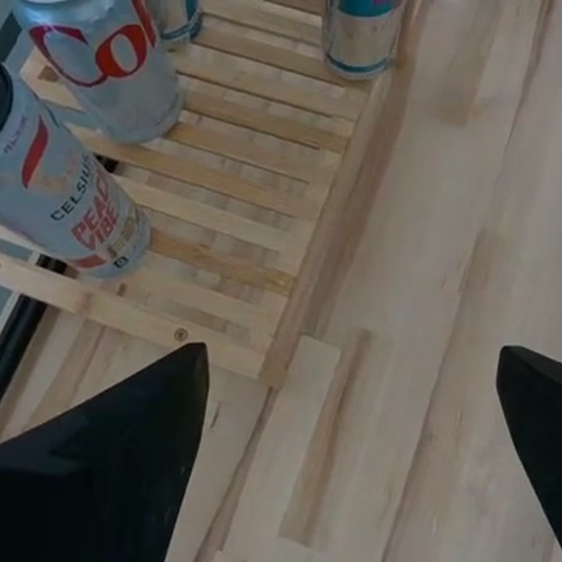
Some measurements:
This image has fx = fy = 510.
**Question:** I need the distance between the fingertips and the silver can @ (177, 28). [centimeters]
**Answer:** 34.0

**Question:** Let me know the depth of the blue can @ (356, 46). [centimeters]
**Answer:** 33.2

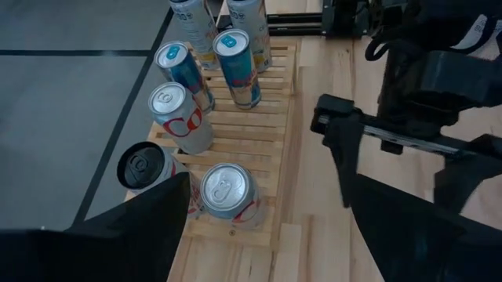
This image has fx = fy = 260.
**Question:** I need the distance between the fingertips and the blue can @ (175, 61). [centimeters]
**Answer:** 30.6

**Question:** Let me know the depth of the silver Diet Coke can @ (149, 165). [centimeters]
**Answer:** 26.3

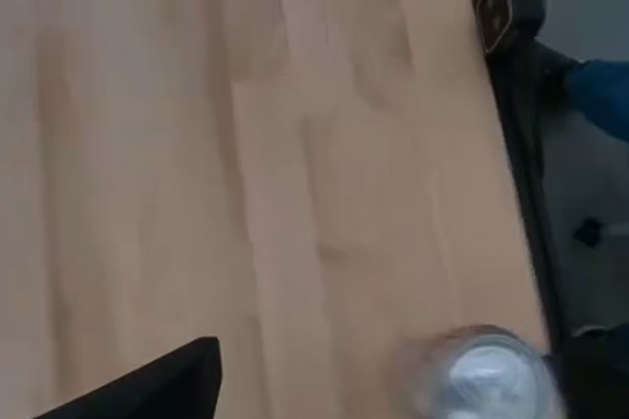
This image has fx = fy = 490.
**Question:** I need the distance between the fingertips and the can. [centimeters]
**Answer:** 12.9

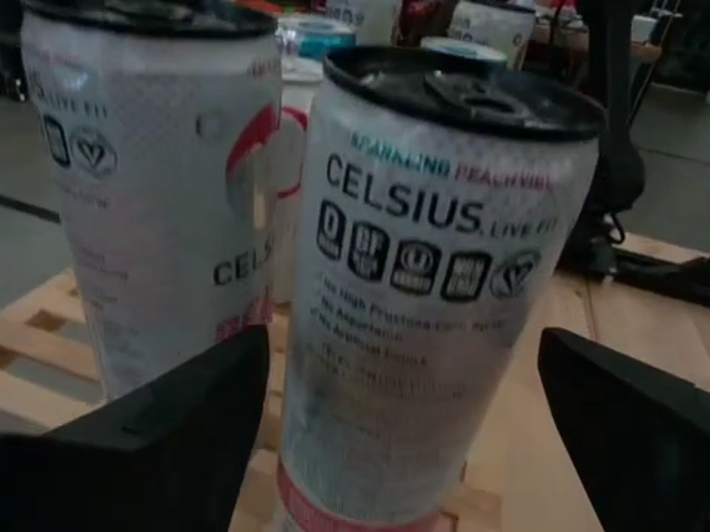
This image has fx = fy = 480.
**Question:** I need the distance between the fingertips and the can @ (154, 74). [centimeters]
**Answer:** 7.9

